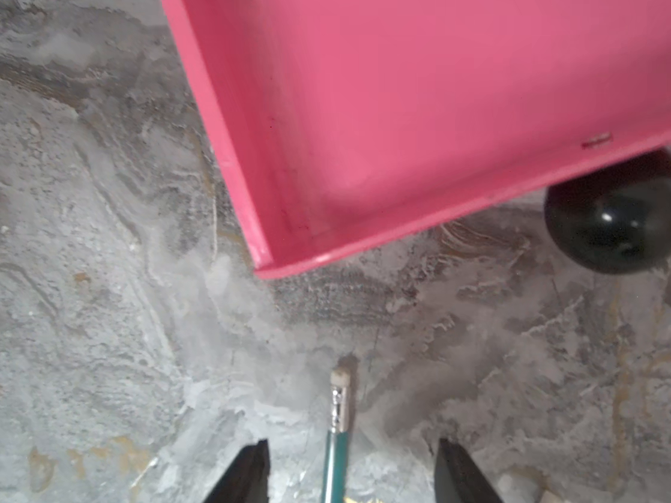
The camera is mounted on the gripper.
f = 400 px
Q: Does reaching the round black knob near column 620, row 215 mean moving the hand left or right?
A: right
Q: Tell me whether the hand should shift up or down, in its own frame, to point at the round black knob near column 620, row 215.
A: Shift up.
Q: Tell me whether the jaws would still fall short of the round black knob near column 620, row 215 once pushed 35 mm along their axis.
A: no
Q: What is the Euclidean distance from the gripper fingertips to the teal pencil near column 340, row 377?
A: That's about 1.9 in.
